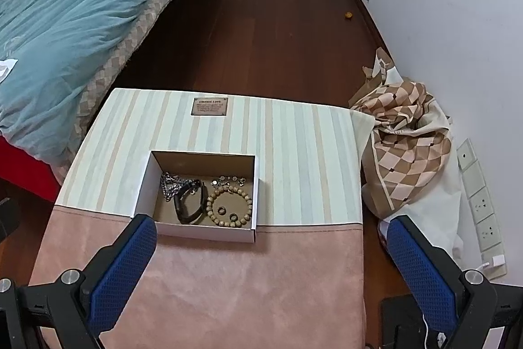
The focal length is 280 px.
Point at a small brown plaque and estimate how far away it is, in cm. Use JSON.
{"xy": [204, 106], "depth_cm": 57.8}
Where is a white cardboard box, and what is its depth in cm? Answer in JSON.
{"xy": [191, 165], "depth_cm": 45.2}
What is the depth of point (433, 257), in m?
0.076
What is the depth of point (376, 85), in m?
1.003
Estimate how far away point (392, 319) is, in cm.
66.3
